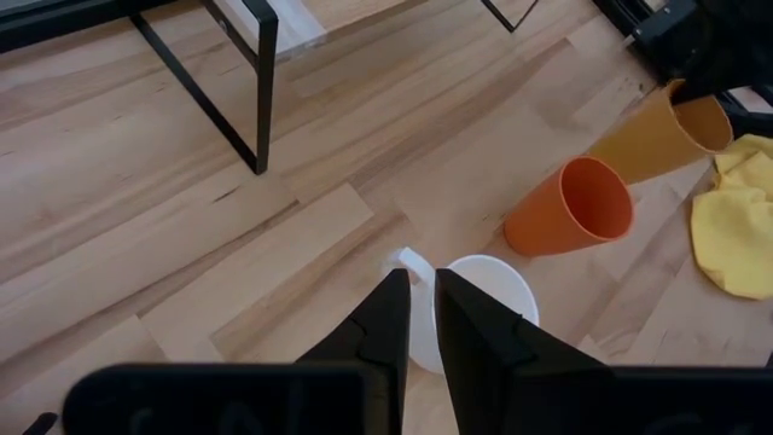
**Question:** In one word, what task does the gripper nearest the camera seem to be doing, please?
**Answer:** Grasping

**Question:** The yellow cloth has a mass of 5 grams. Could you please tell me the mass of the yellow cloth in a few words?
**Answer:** 5 grams

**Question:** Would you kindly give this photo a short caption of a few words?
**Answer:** Gripper at a white mug, near orange cups

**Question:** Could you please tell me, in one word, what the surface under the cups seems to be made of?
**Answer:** Wood

**Question:** How far laterally do the gripper fingers have to travel to be aligned with the white mug located at x=498, y=283?
**Answer:** 0.071m right

**Question:** What distance separates the white mug located at x=498, y=283 from the camera?
**Answer:** about 0.294m

